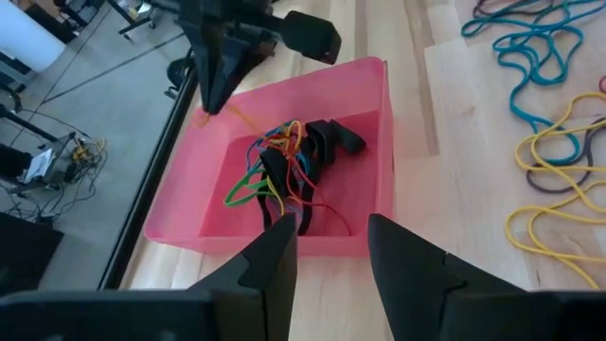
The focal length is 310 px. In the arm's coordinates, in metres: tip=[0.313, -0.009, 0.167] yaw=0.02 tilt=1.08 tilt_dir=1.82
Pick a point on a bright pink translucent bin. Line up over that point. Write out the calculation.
Bright pink translucent bin: at (342, 93)
Going straight down, the gripper lands at: (410, 326)
Offset right in the image ≈ -0.017 m
Offset up in the image ≈ 0.227 m
Image right, in the arm's axes = (cos(yaw), sin(yaw)) = (cos(0.02), sin(0.02)) = (1.000, 0.020)
Image up, in the arm's axes = (-sin(yaw), cos(yaw)) = (-0.020, 1.000)
Move = offset right × image right + offset up × image up = -0.017 × (1.000, 0.020) + 0.227 × (-0.020, 1.000) = (-0.022, 0.227) m
New position = tip + move = (0.313, -0.009) + (-0.022, 0.227) = (0.291, 0.218) m
Length of the move = √((-0.022)² + 0.227²) = 0.228 m
Lined up before the move (within 0.02 m)? 0.228 ≥ 0.02, so no
